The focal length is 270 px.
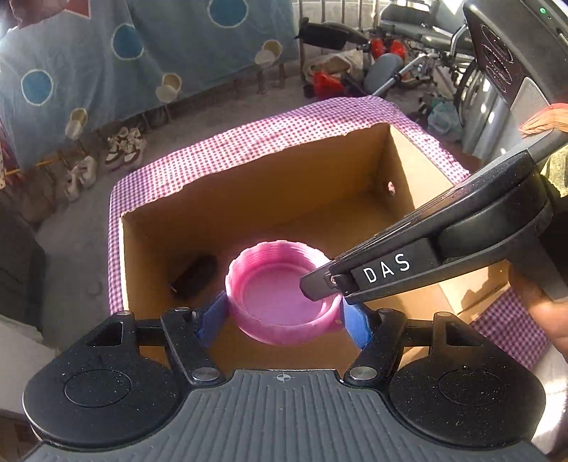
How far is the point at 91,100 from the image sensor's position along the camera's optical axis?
0.970 meters

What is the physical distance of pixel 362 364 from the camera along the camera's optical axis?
2.58 inches

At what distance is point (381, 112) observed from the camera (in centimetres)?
44.0

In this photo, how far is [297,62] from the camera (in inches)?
54.60

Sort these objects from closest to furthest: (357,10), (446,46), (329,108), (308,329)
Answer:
(308,329) < (329,108) < (446,46) < (357,10)

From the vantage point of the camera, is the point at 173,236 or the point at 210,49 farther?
the point at 210,49

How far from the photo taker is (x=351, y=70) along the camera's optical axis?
1211 millimetres

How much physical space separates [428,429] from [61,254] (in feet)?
4.391

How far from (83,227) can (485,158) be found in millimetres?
1861

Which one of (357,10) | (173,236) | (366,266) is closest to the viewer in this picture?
(366,266)

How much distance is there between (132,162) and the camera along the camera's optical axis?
113.2cm

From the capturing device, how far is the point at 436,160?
363 mm

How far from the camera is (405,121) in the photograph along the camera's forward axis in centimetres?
42.3

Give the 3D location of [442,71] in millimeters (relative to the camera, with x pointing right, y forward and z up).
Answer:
(744, 925, 771)

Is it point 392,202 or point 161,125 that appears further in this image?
point 161,125

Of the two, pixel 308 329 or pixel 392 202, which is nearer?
pixel 308 329

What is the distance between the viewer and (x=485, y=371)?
0.050 metres

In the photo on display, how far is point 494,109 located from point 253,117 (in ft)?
3.838

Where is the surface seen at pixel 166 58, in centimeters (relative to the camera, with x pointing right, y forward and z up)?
(-59.4, 102.4, 87.7)

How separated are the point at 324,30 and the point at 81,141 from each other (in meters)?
1.392

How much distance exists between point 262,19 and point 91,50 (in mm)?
887

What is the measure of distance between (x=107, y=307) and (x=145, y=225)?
0.740 metres

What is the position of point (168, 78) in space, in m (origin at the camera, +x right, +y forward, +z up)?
(-0.603, 1.113, 0.807)
